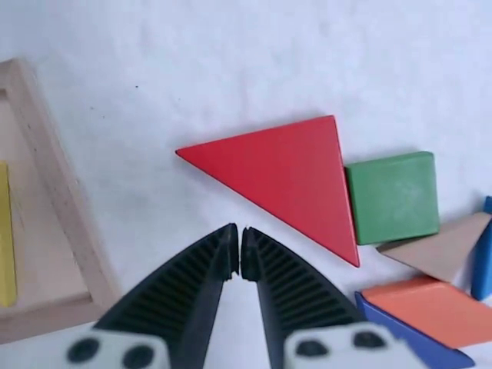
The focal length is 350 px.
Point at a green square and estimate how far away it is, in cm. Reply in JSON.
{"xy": [392, 197], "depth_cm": 15.6}
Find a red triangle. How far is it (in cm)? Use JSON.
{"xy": [284, 173], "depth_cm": 15.8}
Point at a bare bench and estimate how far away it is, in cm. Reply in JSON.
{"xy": [231, 46], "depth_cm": 15.5}
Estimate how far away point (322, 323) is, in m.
0.085
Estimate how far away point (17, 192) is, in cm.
17.0
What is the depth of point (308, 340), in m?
0.076
